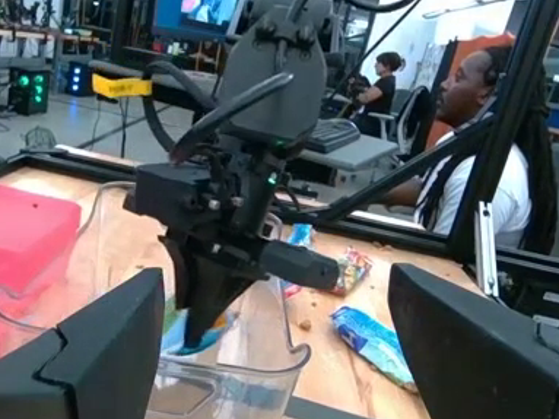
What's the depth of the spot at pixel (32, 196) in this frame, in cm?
45 cm
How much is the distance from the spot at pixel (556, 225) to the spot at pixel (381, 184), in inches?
32 in
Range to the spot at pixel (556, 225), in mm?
1327 mm
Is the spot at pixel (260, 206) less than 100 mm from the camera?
No
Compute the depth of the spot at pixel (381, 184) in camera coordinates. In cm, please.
77 cm
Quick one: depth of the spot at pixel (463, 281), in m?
0.72 m
